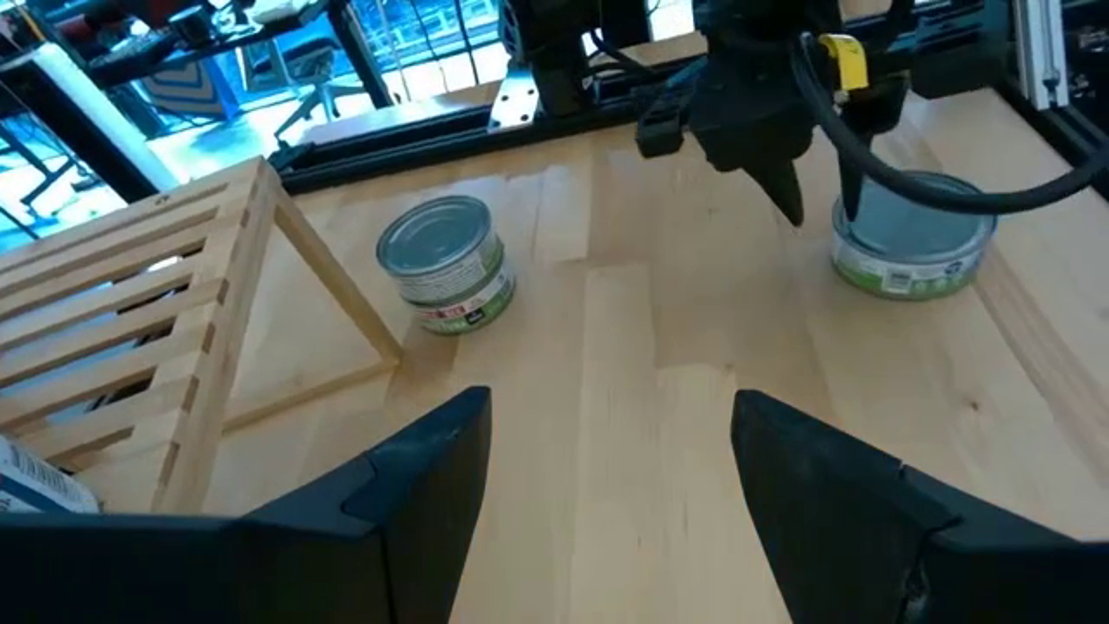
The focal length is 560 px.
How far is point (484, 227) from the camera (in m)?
0.382
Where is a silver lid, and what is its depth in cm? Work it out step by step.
Location: (437, 233)
Edges: (378, 256), (488, 213)
Size in the image = √((488 − 378)² + (256 − 213)²) = 118 px
Real size ≈ 8.2 cm
Distance = focal length × real size ÷ size in the image = 560 × 8.2 ÷ 118 = 38.9 cm
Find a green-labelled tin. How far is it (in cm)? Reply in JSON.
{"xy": [910, 248], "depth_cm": 31.2}
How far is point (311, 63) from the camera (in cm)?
276.0
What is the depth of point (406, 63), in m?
2.898
